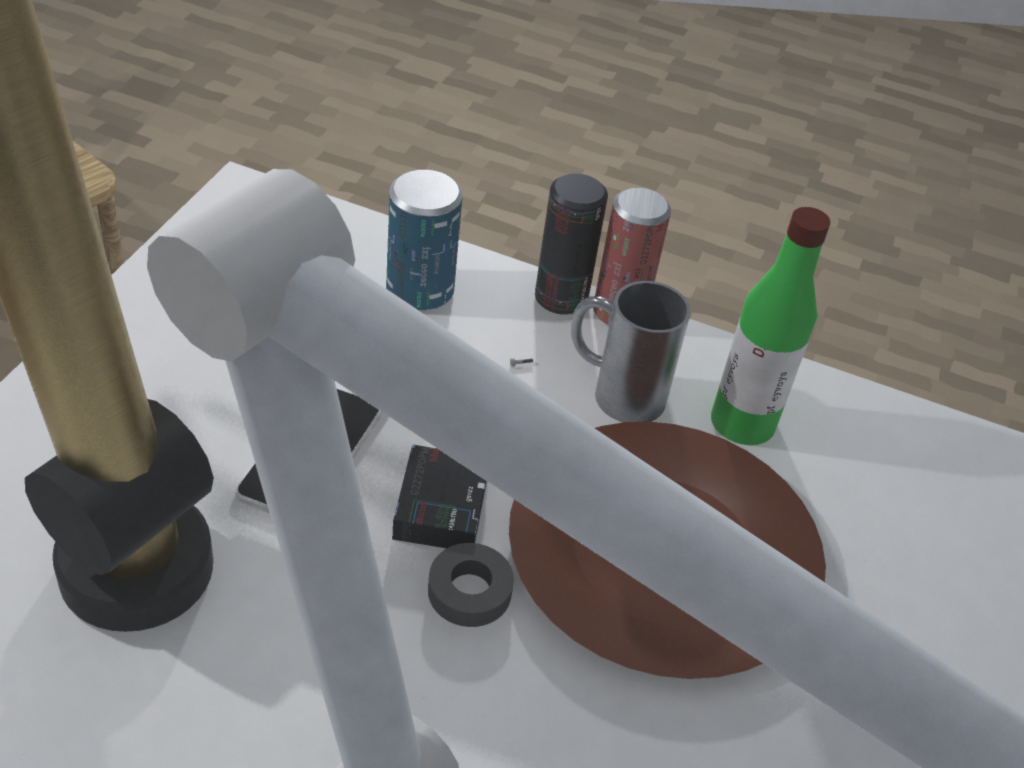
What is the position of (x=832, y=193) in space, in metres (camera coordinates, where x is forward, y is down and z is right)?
(2.958, -0.448, 0.754)

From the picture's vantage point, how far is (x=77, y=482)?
2.733 feet

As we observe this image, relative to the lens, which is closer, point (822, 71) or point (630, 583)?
point (630, 583)

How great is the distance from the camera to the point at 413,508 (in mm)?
998

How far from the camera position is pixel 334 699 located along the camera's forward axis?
0.602 m

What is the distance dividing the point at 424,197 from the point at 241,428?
260 millimetres

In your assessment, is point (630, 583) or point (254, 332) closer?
point (254, 332)

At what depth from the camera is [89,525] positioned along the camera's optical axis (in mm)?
835

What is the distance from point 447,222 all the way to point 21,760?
0.559m

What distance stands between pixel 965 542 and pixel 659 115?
2.207 meters

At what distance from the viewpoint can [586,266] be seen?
46.21 inches

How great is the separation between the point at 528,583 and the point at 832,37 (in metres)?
2.882

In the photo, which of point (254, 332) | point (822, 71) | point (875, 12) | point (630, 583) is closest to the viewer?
point (254, 332)

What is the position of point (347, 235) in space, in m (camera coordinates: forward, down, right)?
(0.476, -0.056, -0.062)

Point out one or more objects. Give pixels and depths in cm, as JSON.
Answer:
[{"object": "can", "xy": [632, 242], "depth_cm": 113.0}]

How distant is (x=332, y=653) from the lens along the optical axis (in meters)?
0.579

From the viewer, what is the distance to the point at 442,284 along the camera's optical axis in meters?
1.180

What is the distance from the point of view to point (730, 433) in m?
1.115
